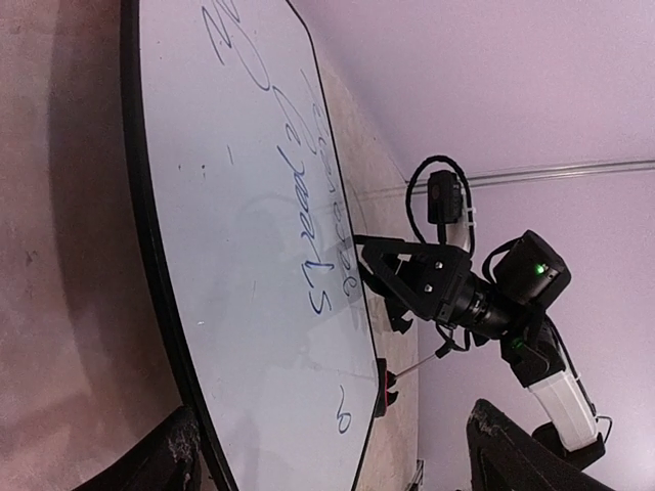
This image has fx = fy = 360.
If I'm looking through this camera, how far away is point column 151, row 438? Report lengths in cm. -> 7.2 centimetres.
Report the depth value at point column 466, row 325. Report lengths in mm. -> 347 millimetres.
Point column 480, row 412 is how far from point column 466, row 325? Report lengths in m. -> 0.281 metres.
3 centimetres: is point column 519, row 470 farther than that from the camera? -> Yep.
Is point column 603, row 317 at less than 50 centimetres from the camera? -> Nope.
